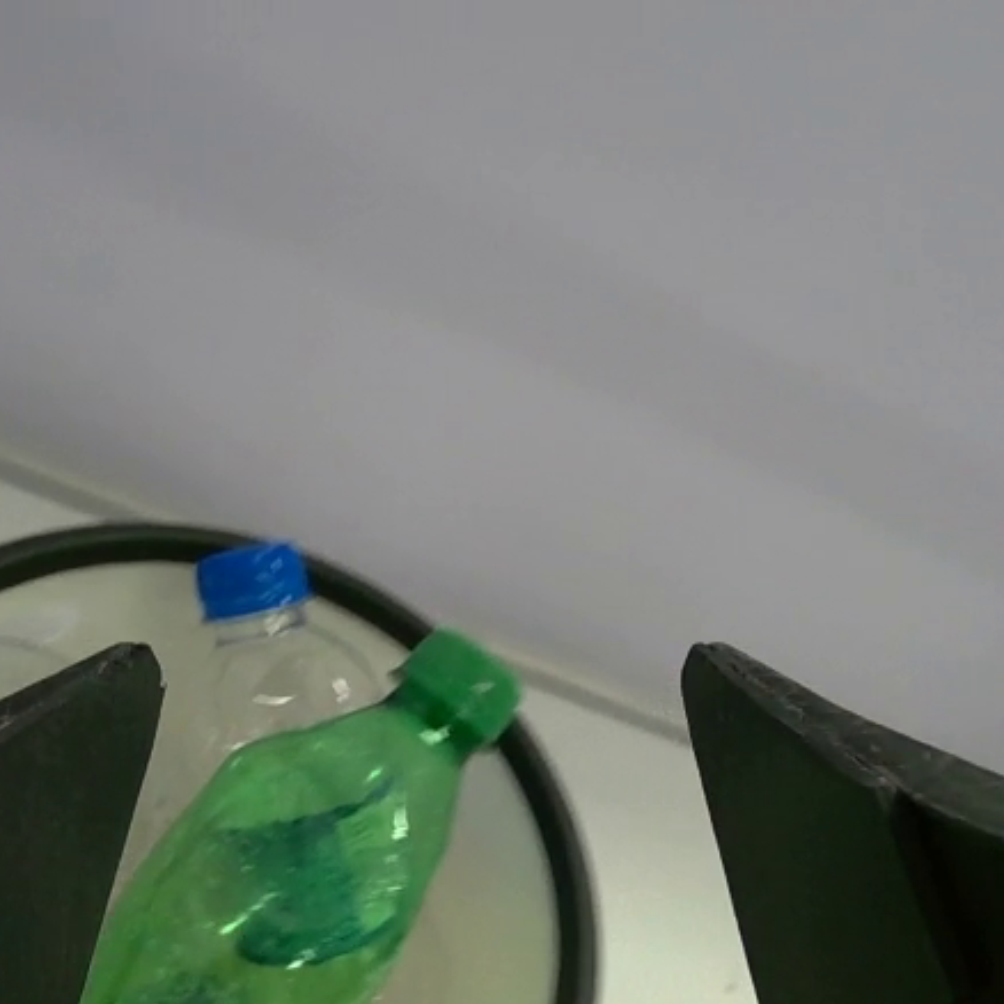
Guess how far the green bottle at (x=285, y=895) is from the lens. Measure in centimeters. About 21.0 centimeters from the camera.
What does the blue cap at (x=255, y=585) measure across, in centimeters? It's about 2.0 centimeters across.
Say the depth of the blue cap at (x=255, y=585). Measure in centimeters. Roughly 25.3 centimeters.
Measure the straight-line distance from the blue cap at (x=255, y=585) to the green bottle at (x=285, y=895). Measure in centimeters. They're about 8.5 centimeters apart.
